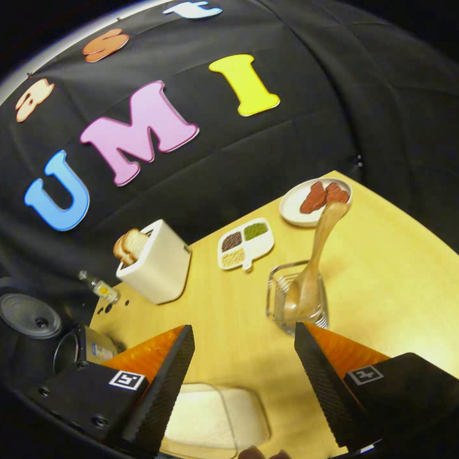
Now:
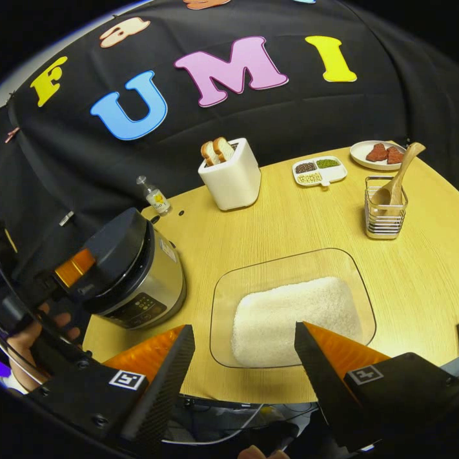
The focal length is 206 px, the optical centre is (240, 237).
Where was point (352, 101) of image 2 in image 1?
[279, 133]
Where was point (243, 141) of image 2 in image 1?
[159, 224]
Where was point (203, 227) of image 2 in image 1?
[142, 321]
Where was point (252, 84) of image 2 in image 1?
[161, 146]
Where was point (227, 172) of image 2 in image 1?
[140, 274]
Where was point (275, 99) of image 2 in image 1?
[192, 156]
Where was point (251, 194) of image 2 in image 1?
[174, 287]
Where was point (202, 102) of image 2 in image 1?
[117, 180]
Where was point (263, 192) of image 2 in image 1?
[190, 280]
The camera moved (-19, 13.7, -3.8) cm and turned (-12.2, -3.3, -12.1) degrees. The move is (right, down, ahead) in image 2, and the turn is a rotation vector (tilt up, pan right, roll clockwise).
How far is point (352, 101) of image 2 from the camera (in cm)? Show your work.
Same point in image 1: (279, 133)
Lens distortion: too large to triangulate
Depth by eye ≈ 58.1 cm
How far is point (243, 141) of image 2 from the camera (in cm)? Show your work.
Same point in image 1: (159, 224)
Lens distortion: too large to triangulate
Depth by eye ≈ 59.4 cm
